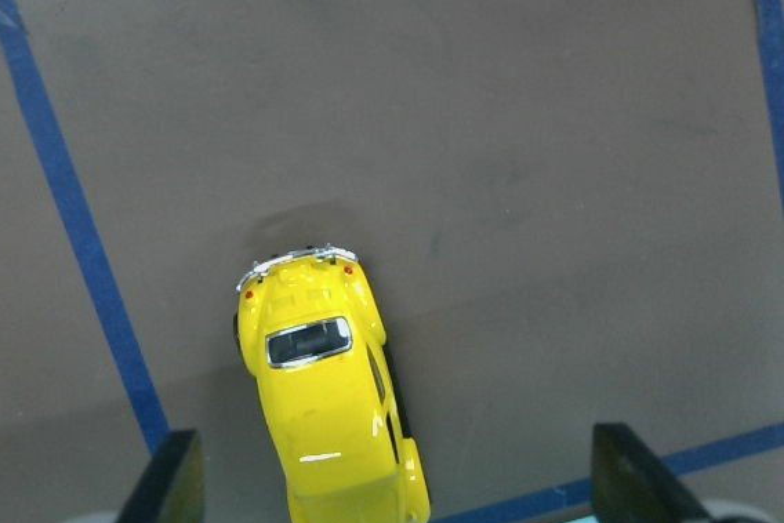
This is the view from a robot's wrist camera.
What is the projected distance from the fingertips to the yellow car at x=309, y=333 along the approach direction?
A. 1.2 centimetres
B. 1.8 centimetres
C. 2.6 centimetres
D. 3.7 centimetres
D
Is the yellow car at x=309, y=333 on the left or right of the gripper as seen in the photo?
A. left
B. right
A
